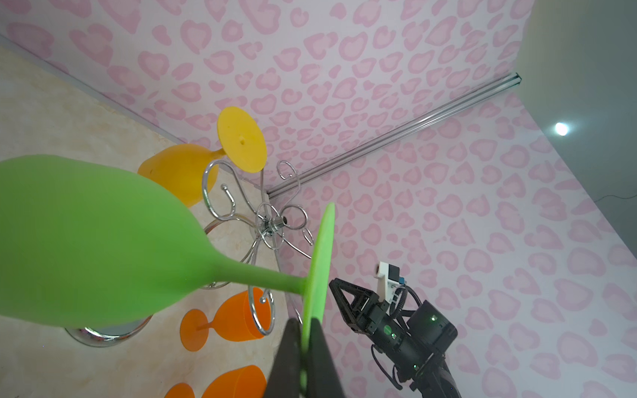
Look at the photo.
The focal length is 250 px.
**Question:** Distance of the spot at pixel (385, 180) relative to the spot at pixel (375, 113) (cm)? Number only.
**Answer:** 23.4

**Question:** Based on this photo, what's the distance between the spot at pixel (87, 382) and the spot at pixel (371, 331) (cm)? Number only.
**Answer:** 43.6

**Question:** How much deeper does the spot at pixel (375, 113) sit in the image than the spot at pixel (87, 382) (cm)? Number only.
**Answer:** 50.3

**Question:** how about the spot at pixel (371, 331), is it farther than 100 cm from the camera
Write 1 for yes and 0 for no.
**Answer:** 0

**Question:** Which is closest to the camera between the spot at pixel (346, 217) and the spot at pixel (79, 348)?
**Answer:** spot at pixel (79, 348)

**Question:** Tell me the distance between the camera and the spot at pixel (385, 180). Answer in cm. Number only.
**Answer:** 94.1

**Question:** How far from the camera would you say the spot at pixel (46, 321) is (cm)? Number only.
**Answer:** 8.4

